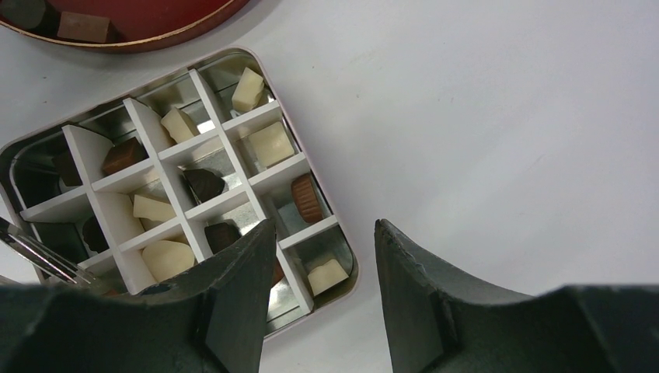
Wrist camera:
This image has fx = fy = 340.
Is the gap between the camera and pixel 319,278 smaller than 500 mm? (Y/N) Y.
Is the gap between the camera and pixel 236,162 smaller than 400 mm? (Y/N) Y.
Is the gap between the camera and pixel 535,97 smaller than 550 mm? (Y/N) Y.
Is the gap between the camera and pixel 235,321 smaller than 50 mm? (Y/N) N.
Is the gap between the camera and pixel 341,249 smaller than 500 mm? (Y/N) Y.
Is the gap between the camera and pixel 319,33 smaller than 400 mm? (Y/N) Y.
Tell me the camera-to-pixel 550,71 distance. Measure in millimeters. 291 mm.
